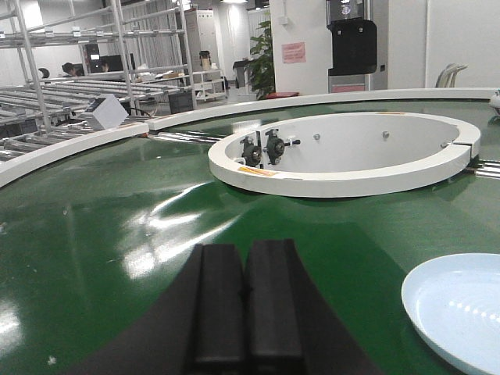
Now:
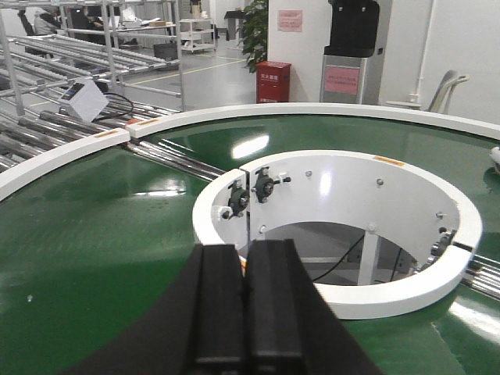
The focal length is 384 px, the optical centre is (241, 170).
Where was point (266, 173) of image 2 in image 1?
[276, 134]
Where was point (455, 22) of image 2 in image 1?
[451, 32]
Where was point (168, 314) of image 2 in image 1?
on the gripper
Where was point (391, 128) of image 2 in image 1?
[394, 103]
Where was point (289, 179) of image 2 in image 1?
[299, 141]
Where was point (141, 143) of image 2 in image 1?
[159, 133]
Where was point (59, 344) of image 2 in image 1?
[92, 234]
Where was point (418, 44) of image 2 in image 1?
[418, 57]
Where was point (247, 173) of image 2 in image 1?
[257, 132]
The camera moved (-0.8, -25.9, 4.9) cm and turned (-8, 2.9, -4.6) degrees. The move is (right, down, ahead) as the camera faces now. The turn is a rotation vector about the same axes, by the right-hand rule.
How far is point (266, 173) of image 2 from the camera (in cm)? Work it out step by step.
Match in image 1: (276, 134)
Lens distortion: small
Corrected for the turn = (276, 134) rotated by (8, -2.9, 4.6) degrees = (262, 81)
Shift in y = 81 - 173 = -92 px
Pixels from centre = 81 - 170 = -89 px
Depth = (focal length × move down - pixels from centre × move ahead) / shift = (384 × (-25.9) - (-89) × 4.9) / (-92) = (-9945.6 - (-436.1)) / (-92) = -9509.5 / (-92) = 103.4 cm
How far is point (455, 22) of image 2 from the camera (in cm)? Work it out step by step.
Match in image 1: (451, 32)
Lens distortion: small
Corrected for the turn = (451, 32) rotated by (8, -2.9, 4.6) degrees = (451, -10)
Shift in y = -10 - 22 = -32 px
Pixels from centre = -10 - 170 = -180 px
Depth = (focal length × move down - pixels from centre × move ahead) / shift = (384 × (-25.9) - (-180) × 4.9) / (-32) = (-9945.6 - (-882)) / (-32) = -9063.6 / (-32) = 283.2 cm
